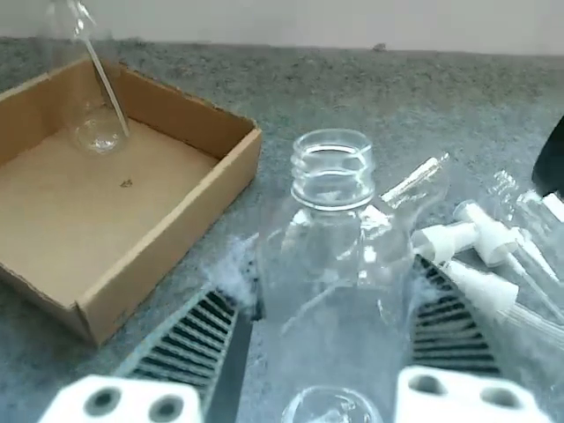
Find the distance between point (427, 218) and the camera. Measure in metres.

0.284 m.

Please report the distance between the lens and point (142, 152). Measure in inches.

11.6 in.

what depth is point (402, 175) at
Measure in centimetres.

31.2 cm.

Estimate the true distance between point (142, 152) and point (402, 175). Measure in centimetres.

19.9 cm.

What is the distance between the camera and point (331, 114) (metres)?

0.358 m.

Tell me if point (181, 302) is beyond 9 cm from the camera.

Yes.

